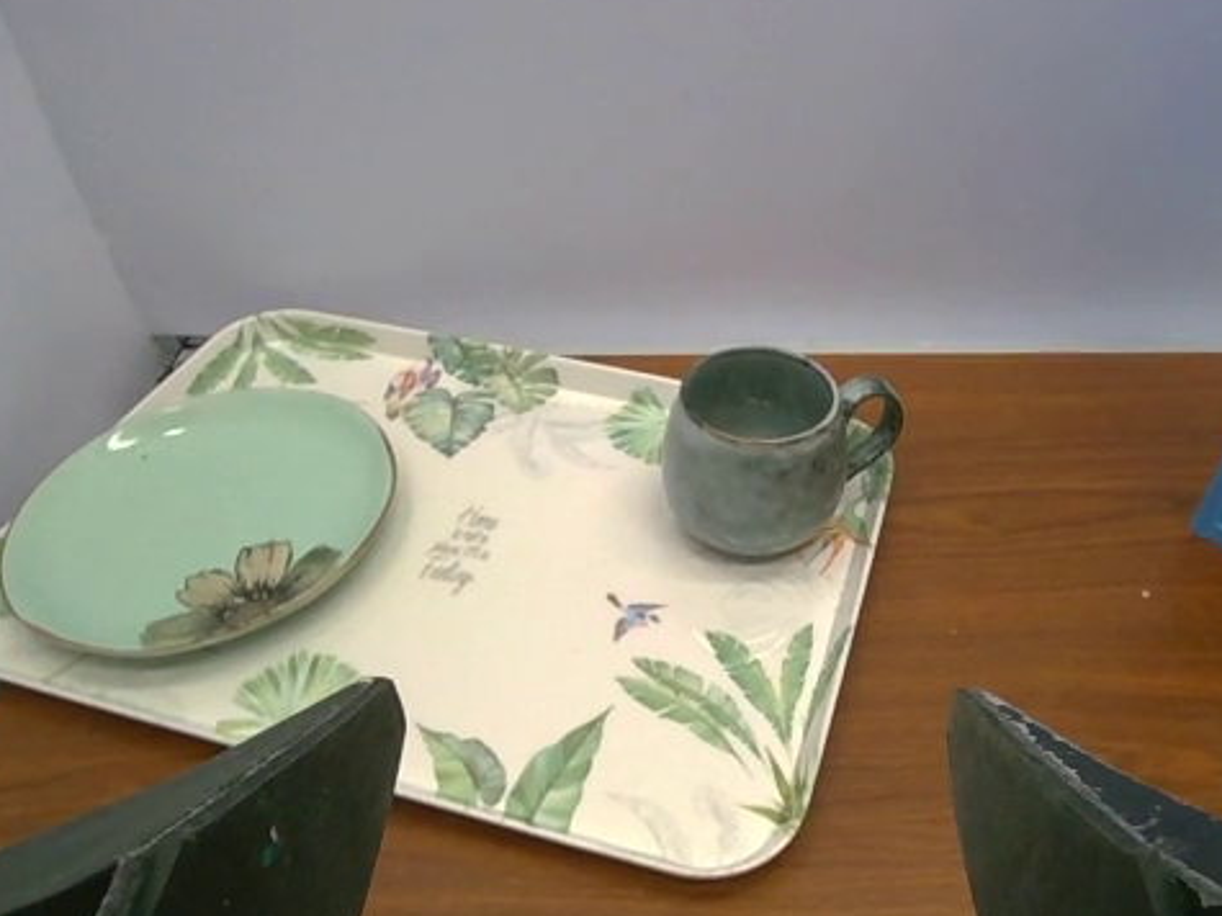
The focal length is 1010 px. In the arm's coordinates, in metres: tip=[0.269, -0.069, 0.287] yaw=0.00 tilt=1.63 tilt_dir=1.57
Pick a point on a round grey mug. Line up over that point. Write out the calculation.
Round grey mug: at (757, 461)
Spot straight below the gripper: below the image
Offset right in the image ≈ 0.026 m
Offset up in the image ≈ 0.277 m
Image right, in the arm's axes = (cos(yaw), sin(yaw)) = (cos(0.00), sin(0.00)) = (1.000, 0.000)
Image up, in the arm's axes = (-sin(yaw), cos(yaw)) = (0.000, 1.000)
Move = offset right · image right + offset up · image up = 0.026 · (1.000, 0.000) + 0.277 · (0.000, 1.000) = (0.026, 0.277) m
Target = tip + move = (0.269, -0.069) + (0.026, 0.277) = (0.295, 0.208) m
Length of the move = √(0.026² + 0.277²) = 0.278 m
Already lined up (within 0.02 m)? 0.278 ≥ 0.02, so no
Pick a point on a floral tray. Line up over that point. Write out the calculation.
Floral tray: at (621, 690)
Spot straight below the gripper: below the image
Offset right in the image ≈ -0.038 m
Offset up in the image ≈ 0.202 m
Image right, in the arm's axes = (cos(yaw), sin(yaw)) = (cos(0.00), sin(0.00)) = (1.000, 0.000)
Image up, in the arm's axes = (-sin(yaw), cos(yaw)) = (0.000, 1.000)
Move = offset right · image right + offset up · image up = -0.038 · (1.000, 0.000) + 0.202 · (0.000, 1.000) = (-0.038, 0.202) m
Target = tip + move = (0.269, -0.069) + (-0.038, 0.202) = (0.231, 0.133) m
Length of the move = √((-0.038)² + 0.202²) = 0.206 m
Already lined up (within 0.02 m)? 0.206 ≥ 0.02, so no
